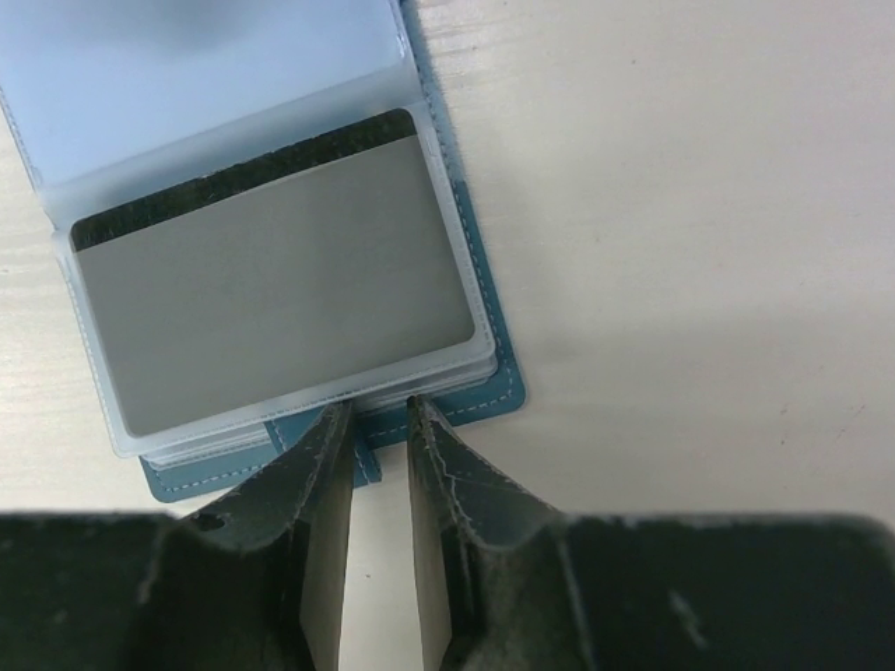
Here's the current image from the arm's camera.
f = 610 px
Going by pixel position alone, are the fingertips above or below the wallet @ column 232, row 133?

below

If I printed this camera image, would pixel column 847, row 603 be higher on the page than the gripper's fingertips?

no

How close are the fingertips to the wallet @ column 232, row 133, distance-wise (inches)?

2.9

